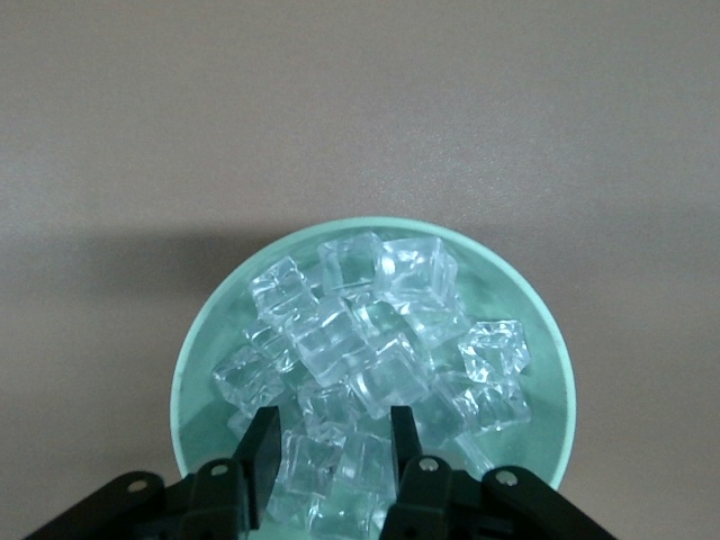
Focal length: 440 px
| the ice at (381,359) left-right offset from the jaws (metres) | 0.019 right |
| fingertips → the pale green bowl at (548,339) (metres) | 0.084 |
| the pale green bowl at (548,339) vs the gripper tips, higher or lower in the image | higher |
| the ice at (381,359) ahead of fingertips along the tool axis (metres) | 0.020 |
